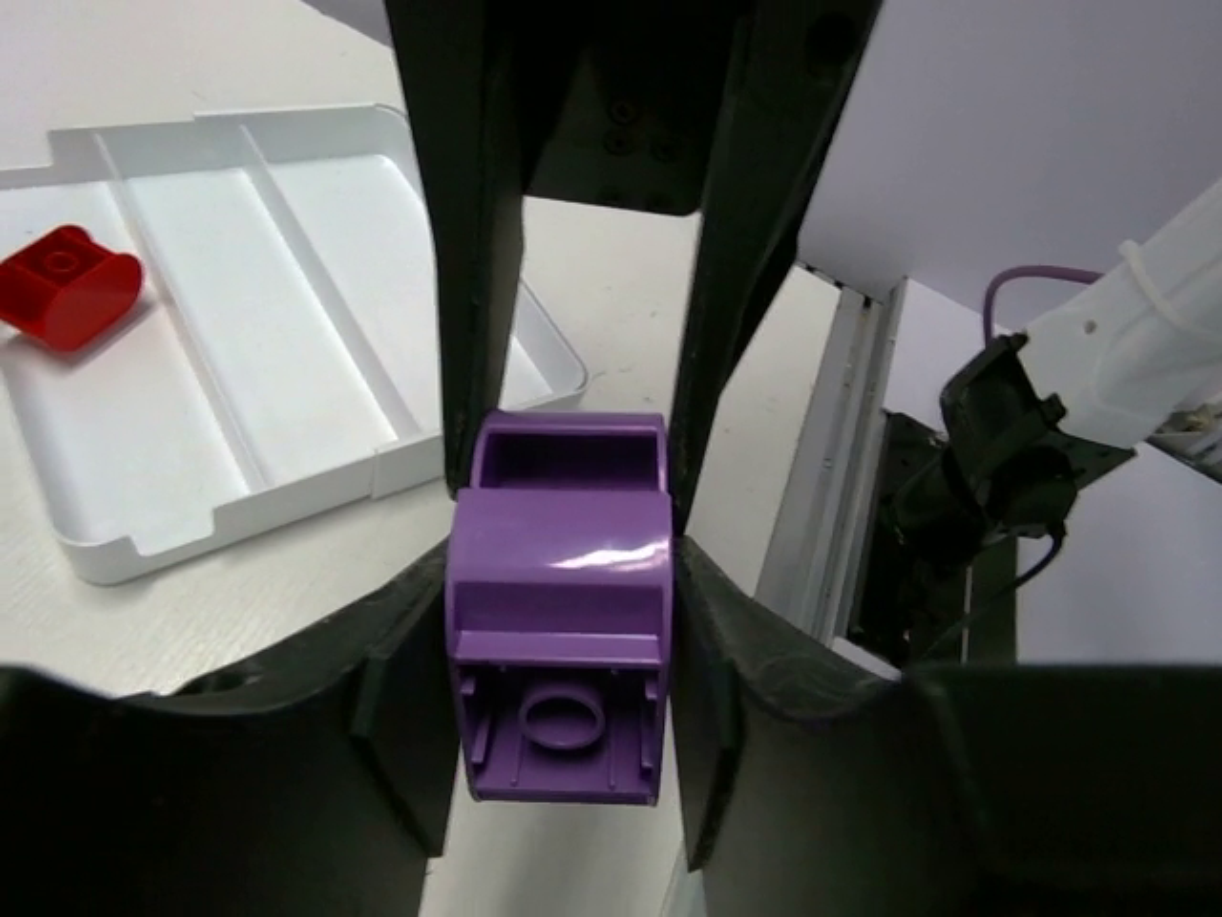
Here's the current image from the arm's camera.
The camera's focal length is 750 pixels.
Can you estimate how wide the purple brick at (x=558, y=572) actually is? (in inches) Just about 1.4 in.
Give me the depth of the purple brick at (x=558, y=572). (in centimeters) Approximately 11.5 cm.
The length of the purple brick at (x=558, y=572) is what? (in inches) About 2.6 in, I think.
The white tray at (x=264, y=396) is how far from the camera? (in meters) Somewhere near 0.398 m.
